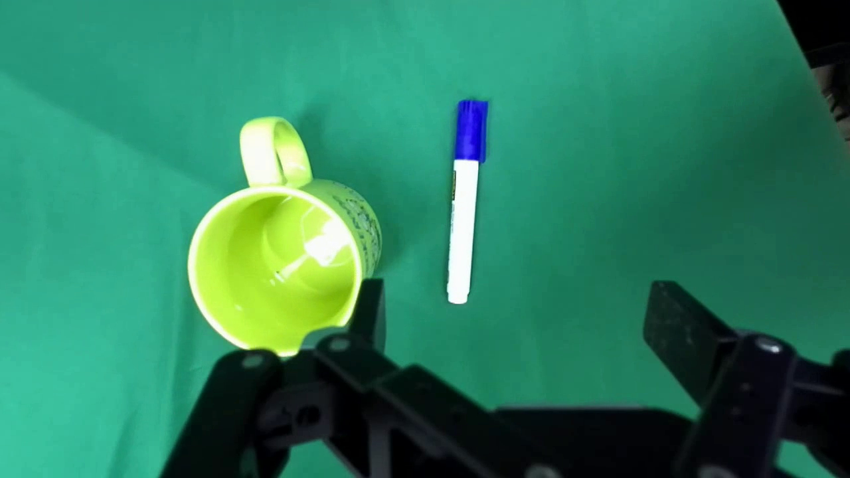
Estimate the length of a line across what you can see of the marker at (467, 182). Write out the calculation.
Real size ≈ 13.1 cm
Edge pixels: (457, 303), (474, 101)
Apparent size = √((474 − 457)² + (303 − 101)²) = 203 px
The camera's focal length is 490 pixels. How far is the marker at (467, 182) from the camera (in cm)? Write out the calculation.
Depth = focal length × real size / apparent size = 490 × 13.1 / 203 = 31.6 cm
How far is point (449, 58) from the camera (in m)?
0.306
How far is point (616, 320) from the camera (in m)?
0.334
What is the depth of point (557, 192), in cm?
31.8
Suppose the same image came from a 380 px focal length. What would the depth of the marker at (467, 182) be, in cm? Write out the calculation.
Depth = focal length × real size / apparent size = 380 × 13.1 / 203 = 24.5 cm
